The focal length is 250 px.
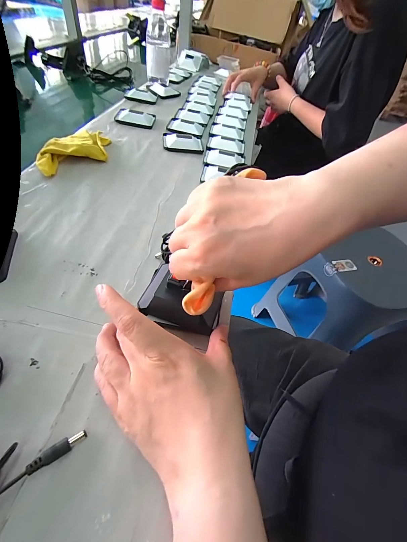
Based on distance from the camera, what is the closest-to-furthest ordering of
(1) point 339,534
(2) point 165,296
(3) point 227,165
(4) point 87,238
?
(1) point 339,534, (2) point 165,296, (4) point 87,238, (3) point 227,165

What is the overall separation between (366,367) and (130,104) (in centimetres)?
73.2

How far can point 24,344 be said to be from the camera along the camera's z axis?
0.712ft

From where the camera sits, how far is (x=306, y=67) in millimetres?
799

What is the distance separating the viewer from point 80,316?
0.24m

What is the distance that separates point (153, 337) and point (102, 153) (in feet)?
1.21

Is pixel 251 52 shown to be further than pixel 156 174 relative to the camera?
Yes

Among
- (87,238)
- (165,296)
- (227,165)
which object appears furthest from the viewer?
(227,165)

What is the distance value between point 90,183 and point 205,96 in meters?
0.51

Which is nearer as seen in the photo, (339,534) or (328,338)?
(339,534)

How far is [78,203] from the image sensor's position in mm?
349

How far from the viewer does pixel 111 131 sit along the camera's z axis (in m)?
0.51

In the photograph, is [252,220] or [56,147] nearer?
[252,220]

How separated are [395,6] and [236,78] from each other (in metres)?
0.39

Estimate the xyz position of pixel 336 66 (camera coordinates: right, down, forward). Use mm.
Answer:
(354, -543, 668)

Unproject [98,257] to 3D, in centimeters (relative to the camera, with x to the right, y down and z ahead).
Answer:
(-12.2, -1.6, 29.2)

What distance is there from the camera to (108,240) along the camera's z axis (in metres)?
0.31

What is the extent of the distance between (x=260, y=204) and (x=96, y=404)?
193mm

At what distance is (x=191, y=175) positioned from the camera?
44.4cm

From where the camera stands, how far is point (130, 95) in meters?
0.64

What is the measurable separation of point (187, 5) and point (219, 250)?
1.19 meters

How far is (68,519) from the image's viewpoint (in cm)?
15.1

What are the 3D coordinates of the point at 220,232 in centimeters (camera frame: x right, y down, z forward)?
(1.1, -2.5, 16.2)
